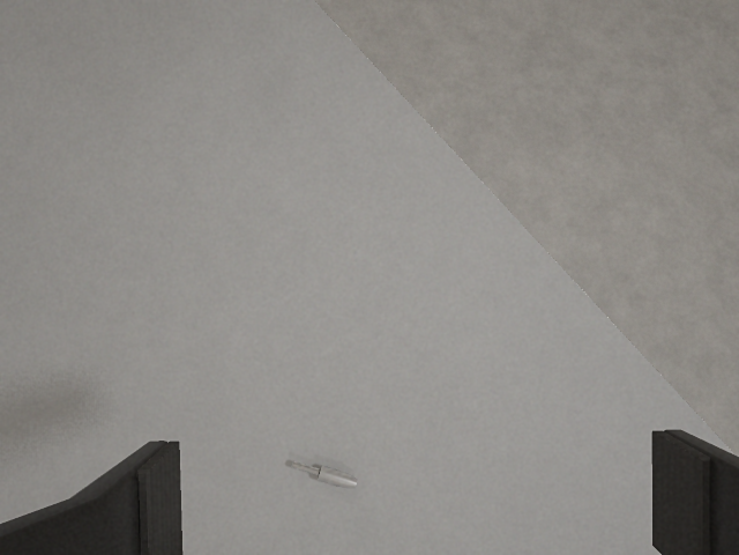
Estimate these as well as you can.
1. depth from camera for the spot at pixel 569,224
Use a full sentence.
The picture puts the spot at pixel 569,224 at a depth of 47 inches.
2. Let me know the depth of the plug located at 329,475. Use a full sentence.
The camera is separated from the plug located at 329,475 by 13 inches.
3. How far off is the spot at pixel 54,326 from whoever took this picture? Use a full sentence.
In this image, the depth of the spot at pixel 54,326 is roughly 13 inches.
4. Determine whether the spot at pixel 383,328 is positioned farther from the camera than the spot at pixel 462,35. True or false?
false
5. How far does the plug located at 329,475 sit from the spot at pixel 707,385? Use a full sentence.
The direct distance between the spot at pixel 707,385 and the plug located at 329,475 works out to 43 inches.
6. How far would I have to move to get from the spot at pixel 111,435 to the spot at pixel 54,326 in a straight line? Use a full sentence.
The spot at pixel 111,435 and the spot at pixel 54,326 sit about 3 inches from each other.
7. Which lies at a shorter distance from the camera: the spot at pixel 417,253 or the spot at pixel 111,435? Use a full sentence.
Measured from the camera, the closer of the spot at pixel 417,253 and the spot at pixel 111,435 is the spot at pixel 111,435.
